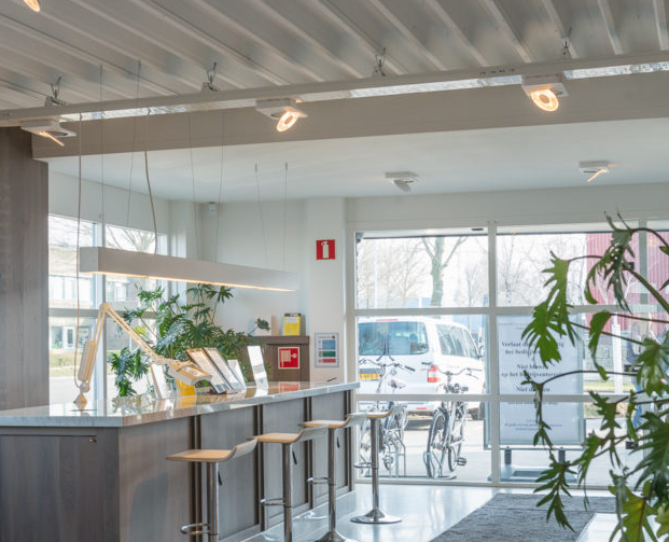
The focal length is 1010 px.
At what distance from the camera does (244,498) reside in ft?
21.3

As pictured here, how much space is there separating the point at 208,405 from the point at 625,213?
5356mm

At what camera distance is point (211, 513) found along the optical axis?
5286 millimetres

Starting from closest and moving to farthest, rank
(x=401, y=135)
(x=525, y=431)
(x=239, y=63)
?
(x=239, y=63) → (x=401, y=135) → (x=525, y=431)

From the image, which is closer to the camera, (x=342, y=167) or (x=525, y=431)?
(x=342, y=167)

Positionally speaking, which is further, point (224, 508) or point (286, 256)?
point (286, 256)

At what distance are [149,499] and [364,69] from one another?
2.86 metres

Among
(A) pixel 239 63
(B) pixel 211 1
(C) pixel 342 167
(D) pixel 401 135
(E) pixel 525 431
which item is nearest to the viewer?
(B) pixel 211 1

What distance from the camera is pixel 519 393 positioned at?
9.90m

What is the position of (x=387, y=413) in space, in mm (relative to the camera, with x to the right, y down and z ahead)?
(406, 1095, 7807)

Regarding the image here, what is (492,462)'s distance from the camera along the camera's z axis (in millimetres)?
9901

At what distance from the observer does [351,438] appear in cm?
843

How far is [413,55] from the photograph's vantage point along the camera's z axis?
6.05 meters

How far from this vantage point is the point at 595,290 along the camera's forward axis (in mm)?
9483

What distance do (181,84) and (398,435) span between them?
488 cm

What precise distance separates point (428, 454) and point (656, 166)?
3509 mm

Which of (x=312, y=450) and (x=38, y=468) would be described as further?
(x=312, y=450)

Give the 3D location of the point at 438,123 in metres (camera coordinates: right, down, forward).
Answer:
(0.71, -1.00, 6.93)

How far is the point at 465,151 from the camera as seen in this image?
7.77 meters

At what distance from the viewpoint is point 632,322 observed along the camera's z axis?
31.4 ft

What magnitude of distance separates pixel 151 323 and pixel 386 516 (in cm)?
328

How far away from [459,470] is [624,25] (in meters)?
5.50

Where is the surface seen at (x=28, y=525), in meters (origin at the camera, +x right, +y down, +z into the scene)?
(-1.58, 1.31, 5.14)
